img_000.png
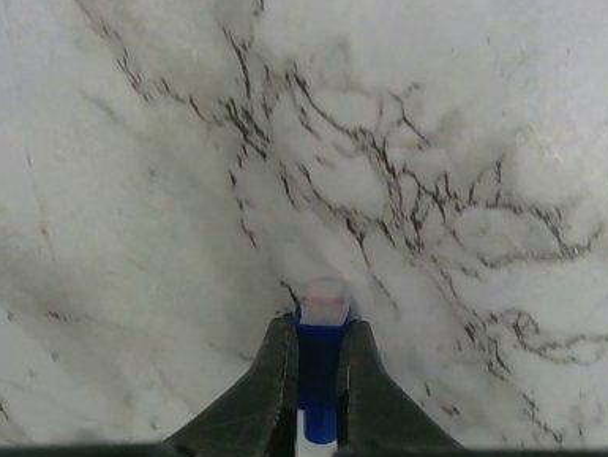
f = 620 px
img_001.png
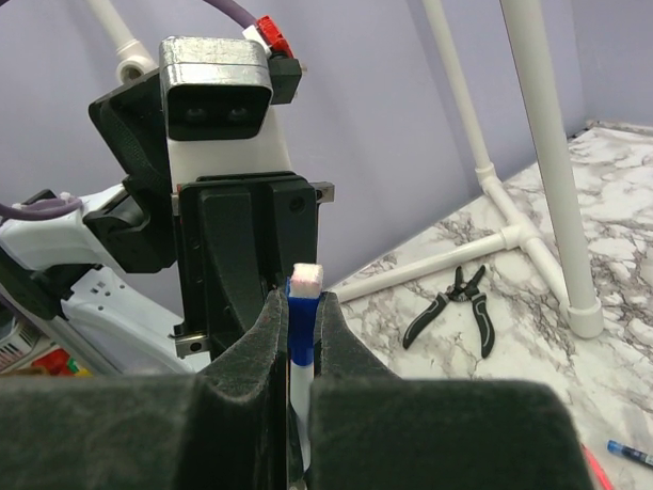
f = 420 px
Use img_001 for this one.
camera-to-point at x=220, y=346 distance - 8.1in
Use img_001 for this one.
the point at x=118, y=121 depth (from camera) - 9.2in
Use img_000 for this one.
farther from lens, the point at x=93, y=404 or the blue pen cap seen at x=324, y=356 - the point at x=93, y=404
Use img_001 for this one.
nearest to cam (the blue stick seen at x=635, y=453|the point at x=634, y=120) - the blue stick seen at x=635, y=453
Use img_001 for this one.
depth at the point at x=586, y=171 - 27.7in
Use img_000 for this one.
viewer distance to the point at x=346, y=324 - 5.4in
